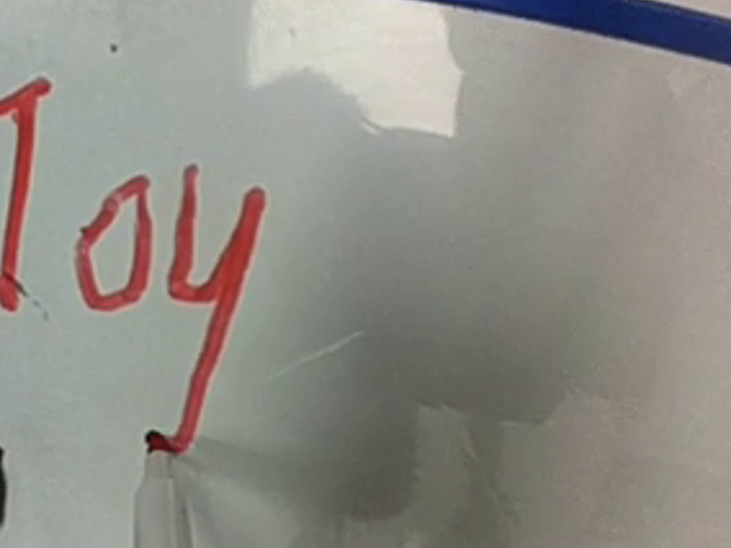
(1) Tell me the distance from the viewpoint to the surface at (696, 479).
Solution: 12.6 cm.
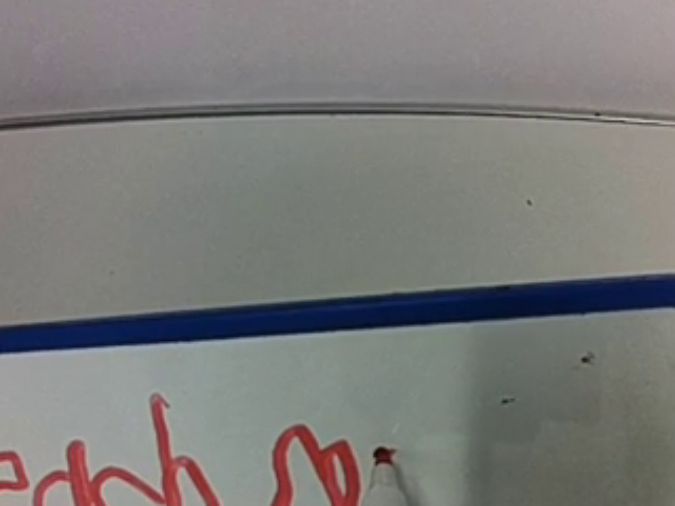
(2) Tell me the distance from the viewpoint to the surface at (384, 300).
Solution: 13.5 cm.
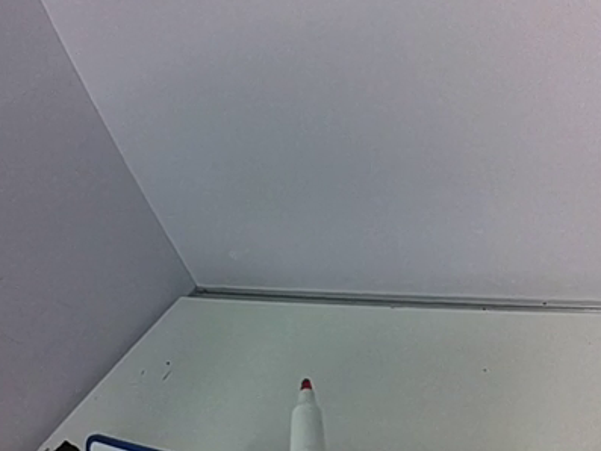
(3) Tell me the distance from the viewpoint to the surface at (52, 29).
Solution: 84.7 cm.
